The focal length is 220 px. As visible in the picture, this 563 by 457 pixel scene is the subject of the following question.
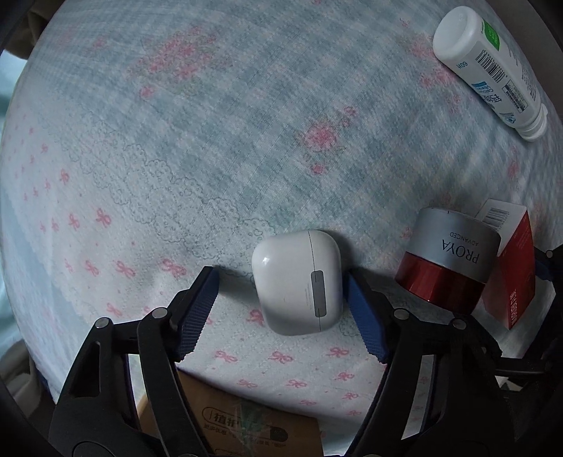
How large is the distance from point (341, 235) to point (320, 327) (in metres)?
0.050

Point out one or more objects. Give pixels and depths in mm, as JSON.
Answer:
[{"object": "red jar", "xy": [447, 260], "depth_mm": 72}, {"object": "white earbud case", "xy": [297, 281], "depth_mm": 96}]

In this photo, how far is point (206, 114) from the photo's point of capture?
95 mm

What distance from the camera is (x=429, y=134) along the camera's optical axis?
9.4cm

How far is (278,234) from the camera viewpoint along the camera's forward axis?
10.7 centimetres

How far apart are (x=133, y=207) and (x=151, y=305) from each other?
67 mm

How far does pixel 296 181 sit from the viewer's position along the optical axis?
102mm

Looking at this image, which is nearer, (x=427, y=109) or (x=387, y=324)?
(x=387, y=324)

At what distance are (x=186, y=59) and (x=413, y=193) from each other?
146 millimetres

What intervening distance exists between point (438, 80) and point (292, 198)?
4.63 inches

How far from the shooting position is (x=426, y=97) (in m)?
0.089

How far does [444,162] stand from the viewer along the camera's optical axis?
0.097 metres

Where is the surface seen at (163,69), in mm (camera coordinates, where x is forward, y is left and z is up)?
(90, 68, 84)

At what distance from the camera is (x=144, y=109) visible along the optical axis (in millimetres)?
94

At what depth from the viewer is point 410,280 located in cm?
8.8

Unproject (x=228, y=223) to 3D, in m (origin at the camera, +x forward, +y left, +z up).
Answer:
(0.107, 0.027, -0.004)

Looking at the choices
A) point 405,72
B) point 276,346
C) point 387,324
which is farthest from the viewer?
point 276,346

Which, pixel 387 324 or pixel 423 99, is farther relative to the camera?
pixel 423 99
